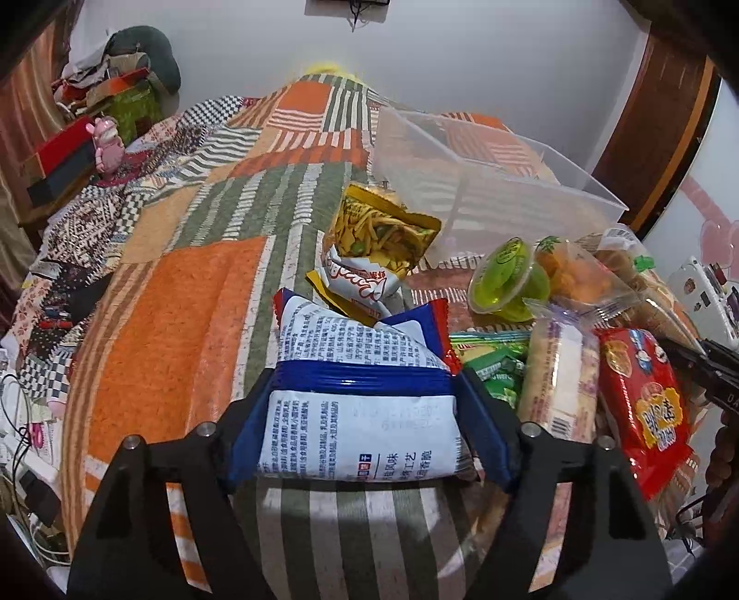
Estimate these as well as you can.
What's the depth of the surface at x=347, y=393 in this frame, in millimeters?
93mm
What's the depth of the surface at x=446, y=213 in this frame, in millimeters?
174mm
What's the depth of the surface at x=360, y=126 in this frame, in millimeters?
510mm
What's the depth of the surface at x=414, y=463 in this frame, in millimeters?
86mm
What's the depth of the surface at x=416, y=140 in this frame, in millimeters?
185mm
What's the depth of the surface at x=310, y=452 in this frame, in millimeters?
82mm
